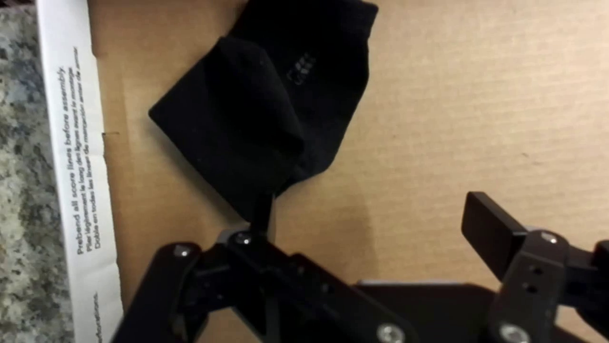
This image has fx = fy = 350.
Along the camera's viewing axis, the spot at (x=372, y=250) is 0.204 m out.
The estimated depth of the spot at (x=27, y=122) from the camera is 0.198 m.
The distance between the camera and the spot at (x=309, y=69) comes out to 0.196 m.
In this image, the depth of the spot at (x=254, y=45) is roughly 0.188 m.
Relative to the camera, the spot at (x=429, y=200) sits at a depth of 0.205 m.
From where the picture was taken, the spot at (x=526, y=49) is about 0.209 m away.
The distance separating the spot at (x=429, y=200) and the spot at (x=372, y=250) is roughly 0.045 m.
